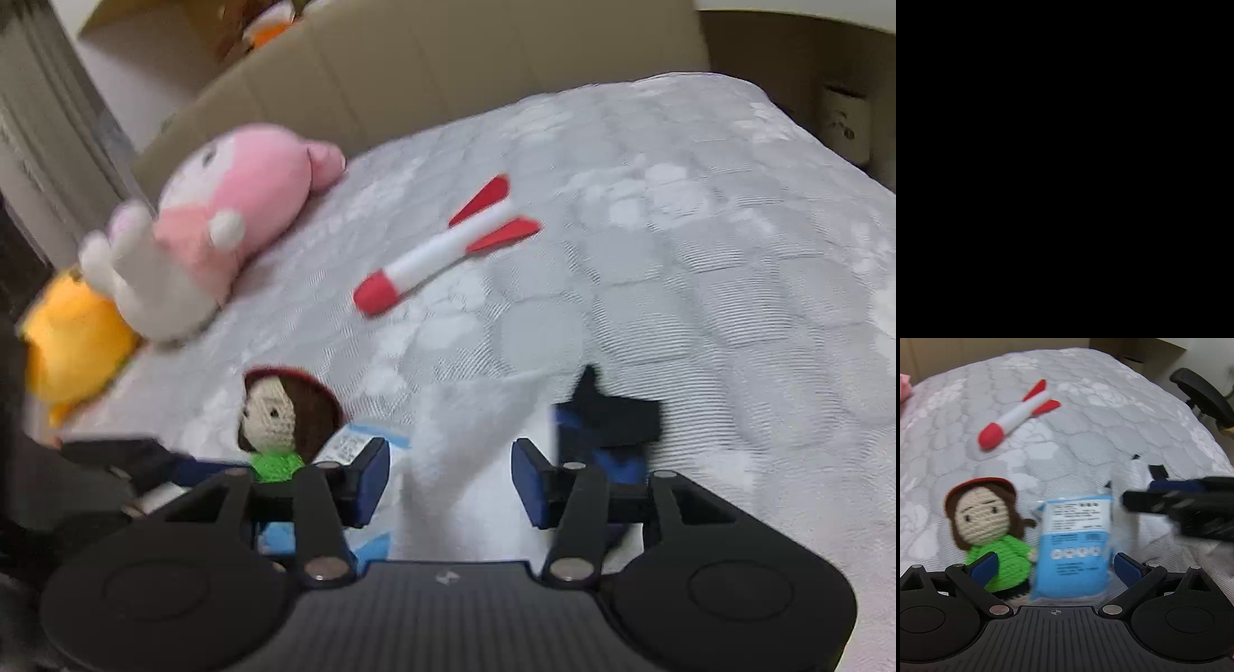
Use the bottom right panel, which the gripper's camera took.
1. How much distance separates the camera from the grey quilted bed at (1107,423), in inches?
12.5 inches
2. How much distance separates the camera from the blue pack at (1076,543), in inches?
6.1 inches
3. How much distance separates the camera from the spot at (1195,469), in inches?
11.4 inches
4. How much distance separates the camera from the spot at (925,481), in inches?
9.0 inches
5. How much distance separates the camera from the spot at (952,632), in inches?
1.7 inches
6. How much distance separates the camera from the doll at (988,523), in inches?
6.2 inches
